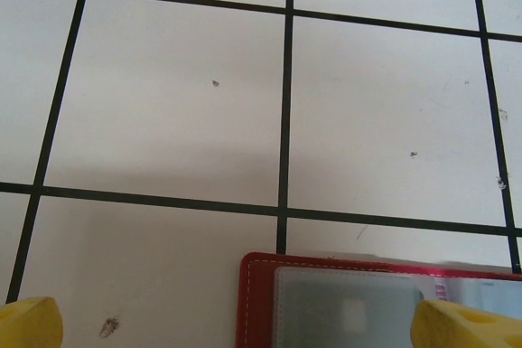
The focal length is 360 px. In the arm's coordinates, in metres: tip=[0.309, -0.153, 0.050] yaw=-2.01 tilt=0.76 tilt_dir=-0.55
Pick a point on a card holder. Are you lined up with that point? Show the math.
Card holder: at (256, 328)
Going straight down, the gripper lands at: (223, 309)
Error right in the picture ≈ 0.012 m
Error up in the picture ≈ -0.007 m
Picture right, in the arm's axes = (cos(yaw), sin(yaw)) = (cos(-2.01), sin(-2.01)) = (-0.425, -0.905)
Picture up, in the arm's axes = (-sin(yaw), cos(yaw)) = (0.905, -0.425)
Move = error right * picture right + error up * picture up = 0.012 * (-0.425, -0.905) + (-0.007) * (0.905, -0.425) = (-0.011, -0.008) m
Target = tip + move = (0.309, -0.153) + (-0.011, -0.008) = (0.298, -0.161) m
Length of the move = sqrt((-0.011)^2 + (-0.008)^2) = 0.014 m
Lined up (within 0.02 m)? 0.014 < 0.02, so yes
